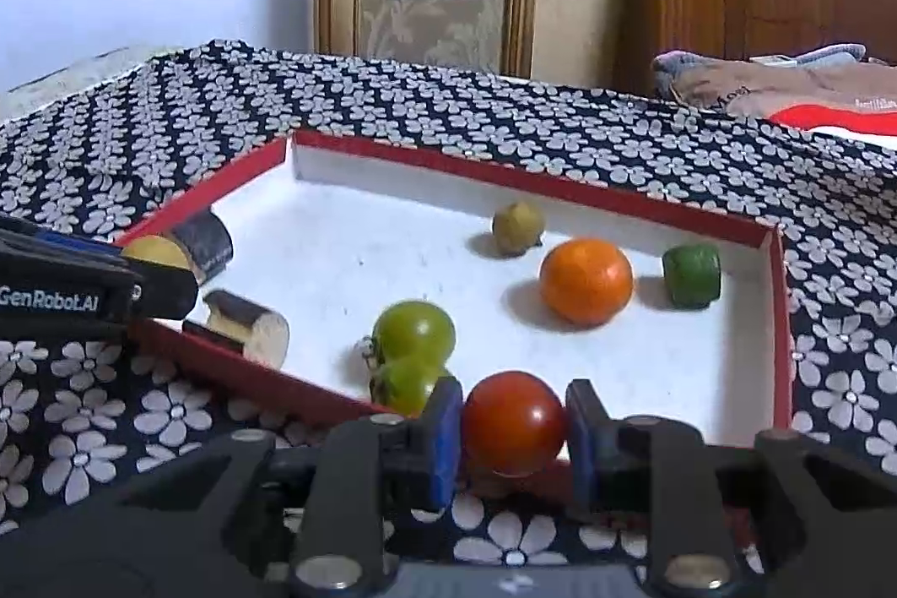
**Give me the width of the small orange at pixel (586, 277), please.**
Close to 0.043 meters.

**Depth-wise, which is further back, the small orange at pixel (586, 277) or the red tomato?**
It would be the small orange.

